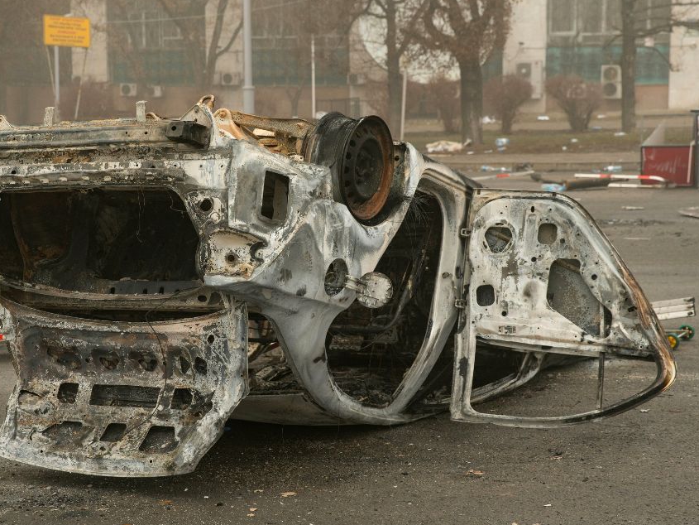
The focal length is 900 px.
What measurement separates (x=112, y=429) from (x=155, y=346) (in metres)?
0.43

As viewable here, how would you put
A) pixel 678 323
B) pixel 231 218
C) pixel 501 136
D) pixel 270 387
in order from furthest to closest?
pixel 501 136 > pixel 678 323 > pixel 270 387 > pixel 231 218

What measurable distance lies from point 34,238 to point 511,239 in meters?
2.41

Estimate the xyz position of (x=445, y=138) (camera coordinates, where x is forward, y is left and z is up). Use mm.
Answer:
(32312, -3413, 4407)

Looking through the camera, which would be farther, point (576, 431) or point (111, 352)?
point (576, 431)

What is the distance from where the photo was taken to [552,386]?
5645mm

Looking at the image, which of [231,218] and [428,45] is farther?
[428,45]

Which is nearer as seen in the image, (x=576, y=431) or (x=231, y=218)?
(x=231, y=218)

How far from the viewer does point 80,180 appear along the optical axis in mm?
3760

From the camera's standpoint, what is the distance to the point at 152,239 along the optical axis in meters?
5.03

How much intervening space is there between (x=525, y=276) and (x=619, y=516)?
1339 mm

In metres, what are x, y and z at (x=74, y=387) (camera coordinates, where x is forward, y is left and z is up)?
(4.21, 1.29, -0.59)

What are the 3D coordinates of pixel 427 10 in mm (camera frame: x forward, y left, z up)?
(27338, -2342, 7602)

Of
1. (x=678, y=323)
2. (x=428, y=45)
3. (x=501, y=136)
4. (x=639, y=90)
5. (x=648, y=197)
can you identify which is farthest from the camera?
(x=639, y=90)

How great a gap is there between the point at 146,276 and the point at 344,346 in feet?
4.40

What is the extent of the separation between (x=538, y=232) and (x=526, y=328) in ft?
1.64

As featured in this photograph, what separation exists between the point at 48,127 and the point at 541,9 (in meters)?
46.2

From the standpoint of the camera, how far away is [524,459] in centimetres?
442

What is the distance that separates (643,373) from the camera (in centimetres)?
598

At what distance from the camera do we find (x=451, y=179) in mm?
4696

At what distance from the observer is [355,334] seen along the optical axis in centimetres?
508

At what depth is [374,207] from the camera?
14.1 ft

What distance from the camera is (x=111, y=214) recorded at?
485 cm
